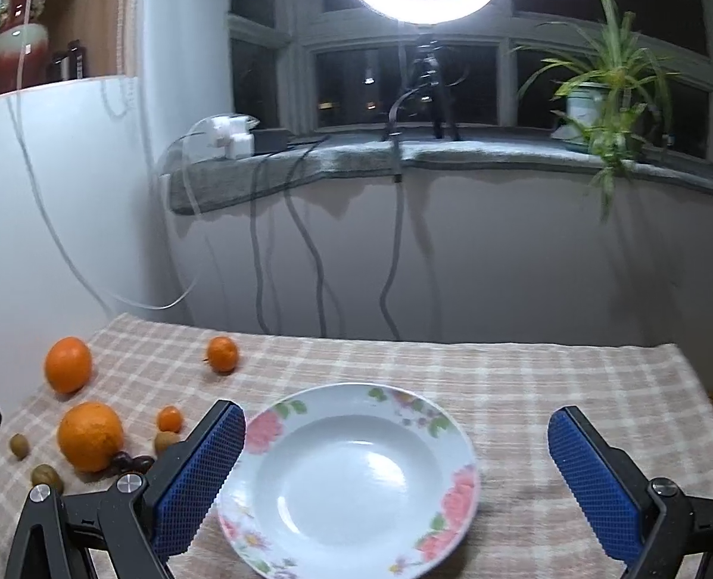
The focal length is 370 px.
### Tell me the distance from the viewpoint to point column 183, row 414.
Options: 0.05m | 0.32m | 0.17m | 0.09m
0.32m

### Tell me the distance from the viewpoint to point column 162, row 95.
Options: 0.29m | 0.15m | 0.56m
0.56m

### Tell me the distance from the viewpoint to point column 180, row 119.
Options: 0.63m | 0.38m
0.63m

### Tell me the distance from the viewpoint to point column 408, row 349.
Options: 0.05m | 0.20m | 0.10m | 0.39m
0.39m

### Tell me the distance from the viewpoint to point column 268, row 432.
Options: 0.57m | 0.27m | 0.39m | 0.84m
0.27m

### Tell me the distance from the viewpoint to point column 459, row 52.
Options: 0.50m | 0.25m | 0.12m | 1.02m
1.02m

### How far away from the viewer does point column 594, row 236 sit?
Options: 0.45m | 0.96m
0.45m

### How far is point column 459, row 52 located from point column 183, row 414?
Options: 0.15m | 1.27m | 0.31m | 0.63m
1.27m

